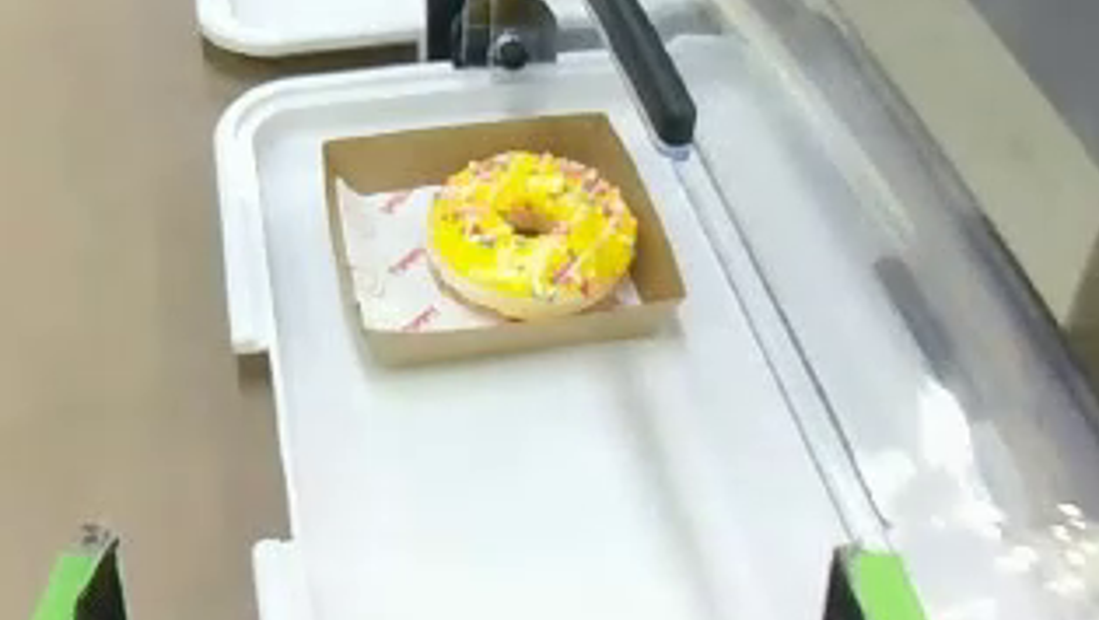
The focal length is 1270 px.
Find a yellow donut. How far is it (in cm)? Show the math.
Position in the image: (533, 236)
Opposite edges: (428, 236), (635, 236)
Apparent span = 635 - 428 = 207 px
Real span ≈ 9.1 cm
Depth = focal length × real span / apparent span = 1270 × 9.1 / 207 = 55.8 cm
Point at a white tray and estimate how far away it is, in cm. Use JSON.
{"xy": [540, 604], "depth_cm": 45.5}
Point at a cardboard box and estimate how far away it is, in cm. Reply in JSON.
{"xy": [432, 155], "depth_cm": 61.7}
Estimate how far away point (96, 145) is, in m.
0.666
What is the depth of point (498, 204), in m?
0.574
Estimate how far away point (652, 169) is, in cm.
62.2
